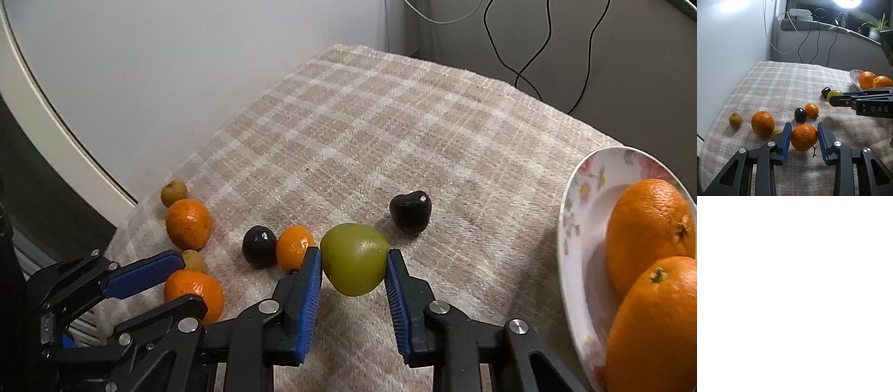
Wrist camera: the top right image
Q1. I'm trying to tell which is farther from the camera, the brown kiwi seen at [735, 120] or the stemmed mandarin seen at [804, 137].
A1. brown kiwi

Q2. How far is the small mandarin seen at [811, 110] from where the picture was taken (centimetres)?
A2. 17.8

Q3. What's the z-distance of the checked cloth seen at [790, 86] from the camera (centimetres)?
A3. 25.5

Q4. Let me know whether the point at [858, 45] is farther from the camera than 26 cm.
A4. Yep.

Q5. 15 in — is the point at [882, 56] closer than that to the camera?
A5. Nope.

